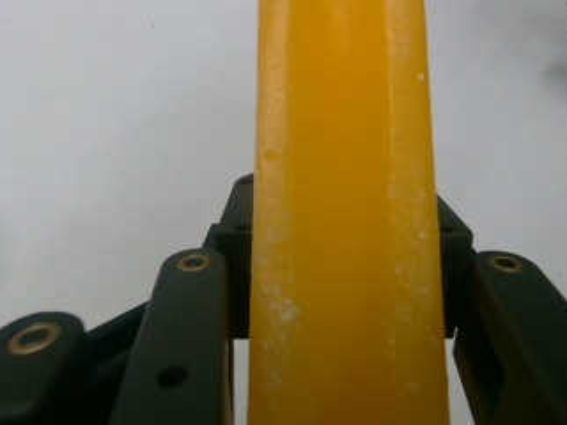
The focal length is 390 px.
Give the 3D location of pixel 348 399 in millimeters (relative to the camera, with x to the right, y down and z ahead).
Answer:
(11, 32, 65)

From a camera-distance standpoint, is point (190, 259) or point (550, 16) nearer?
point (190, 259)

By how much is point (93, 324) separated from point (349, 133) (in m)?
0.18

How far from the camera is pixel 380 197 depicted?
7.3 centimetres

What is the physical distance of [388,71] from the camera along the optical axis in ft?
0.26

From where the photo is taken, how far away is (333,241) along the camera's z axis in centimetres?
7.1

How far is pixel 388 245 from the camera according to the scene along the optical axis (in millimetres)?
71

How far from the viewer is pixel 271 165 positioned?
7.6cm

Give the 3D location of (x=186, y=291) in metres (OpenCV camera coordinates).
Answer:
(-0.017, 0.014, 0.071)

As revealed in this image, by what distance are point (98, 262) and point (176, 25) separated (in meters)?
0.17

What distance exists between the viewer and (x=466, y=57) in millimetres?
258

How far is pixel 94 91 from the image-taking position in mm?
255

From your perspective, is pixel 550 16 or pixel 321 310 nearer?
pixel 321 310

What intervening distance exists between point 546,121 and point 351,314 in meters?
0.25

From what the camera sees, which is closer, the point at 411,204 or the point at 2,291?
the point at 411,204

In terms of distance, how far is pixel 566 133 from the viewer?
23.8 centimetres

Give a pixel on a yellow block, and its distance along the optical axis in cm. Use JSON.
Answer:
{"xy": [344, 220], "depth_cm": 7.2}

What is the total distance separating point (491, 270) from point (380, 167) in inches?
1.19
